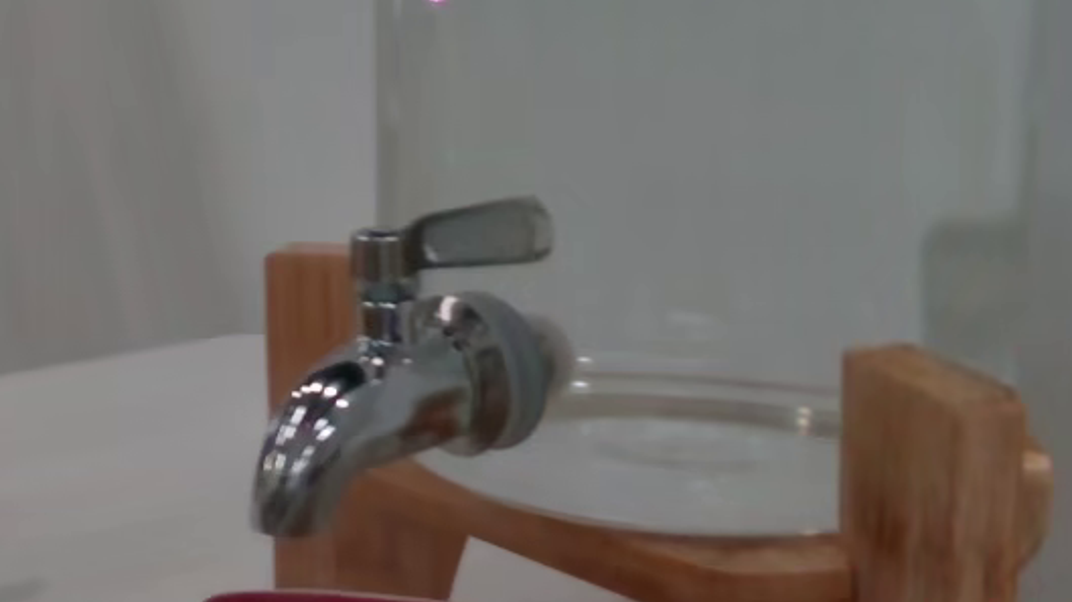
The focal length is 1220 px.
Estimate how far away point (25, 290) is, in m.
1.135
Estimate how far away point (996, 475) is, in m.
0.203
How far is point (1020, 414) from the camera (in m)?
0.203
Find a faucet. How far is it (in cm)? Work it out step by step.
Location: (454, 373)
Edge pixels: (351, 255), (434, 447)
Apparent size = √((434 - 351)² + (447 - 255)²) = 209 px
Real size ≈ 4.1 cm
Distance from the camera = focal length × real size / apparent size = 1220 × 4.1 / 209 = 23.9 cm
